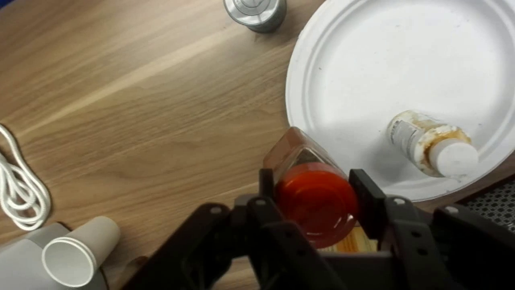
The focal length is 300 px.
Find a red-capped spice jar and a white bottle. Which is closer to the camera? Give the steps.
Red-capped spice jar: at (315, 195), depth ≈ 14.8 cm
White bottle: at (433, 142), depth ≈ 21.5 cm
Comparison: 14.8 < 21.5
Closer to the camera: red-capped spice jar
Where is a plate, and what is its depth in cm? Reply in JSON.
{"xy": [392, 56], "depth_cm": 27.5}
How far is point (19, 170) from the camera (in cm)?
37.3
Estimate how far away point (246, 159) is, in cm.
32.9
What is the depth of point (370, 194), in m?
0.137
